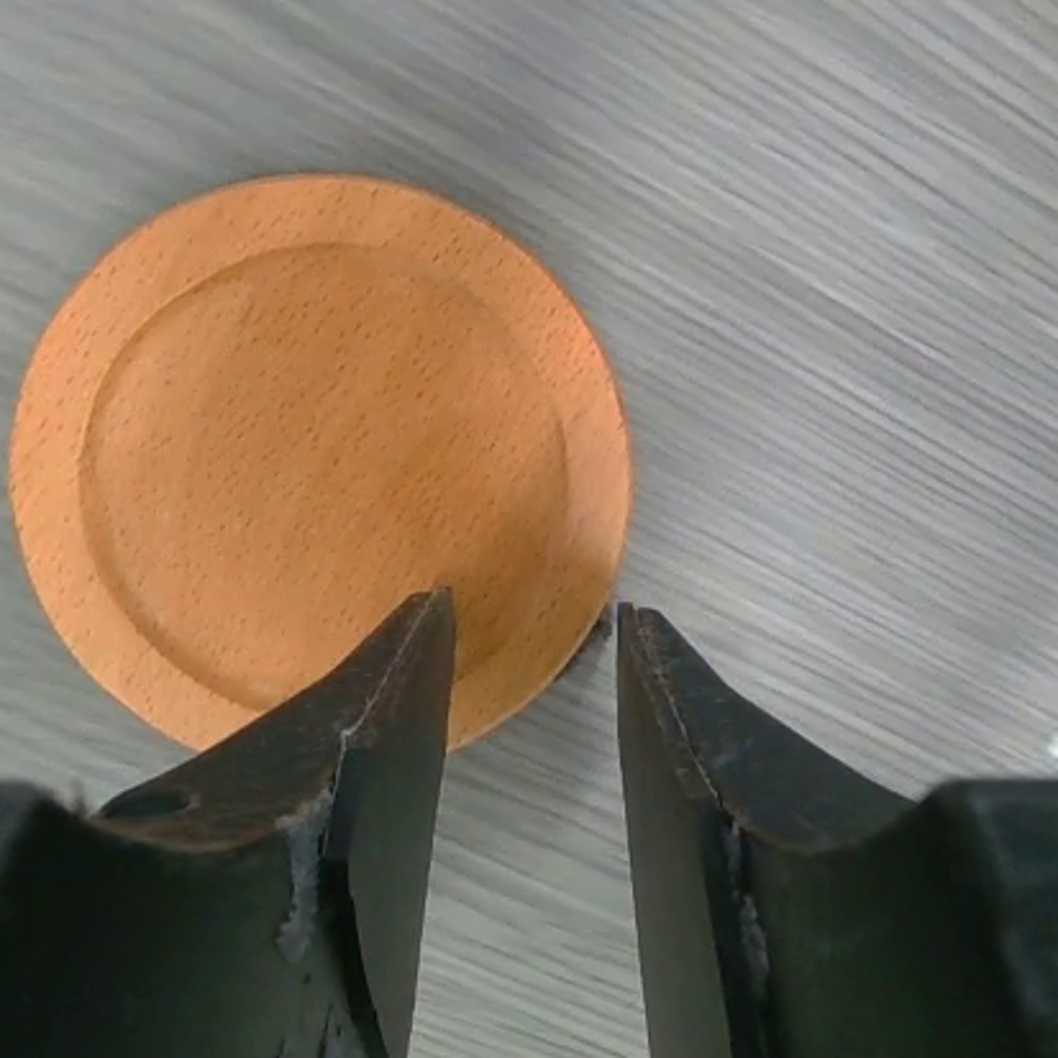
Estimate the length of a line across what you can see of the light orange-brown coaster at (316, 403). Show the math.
Actual size ≈ 8.5 cm
Opposite edges: (11, 464), (628, 458)
Apparent size = sqrt((628 - 11)^2 + (464 - 458)^2) = 617 px
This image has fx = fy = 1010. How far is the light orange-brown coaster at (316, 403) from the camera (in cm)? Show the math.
Depth = focal length * actual size / apparent size = 1010 * 8.5 / 617 = 13.9 cm
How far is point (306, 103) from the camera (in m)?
0.143
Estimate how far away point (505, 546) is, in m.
0.142
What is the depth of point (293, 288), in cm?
13.8
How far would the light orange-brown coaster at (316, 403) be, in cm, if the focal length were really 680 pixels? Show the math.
Depth = focal length * actual size / apparent size = 680 * 8.5 / 617 = 9.4 cm
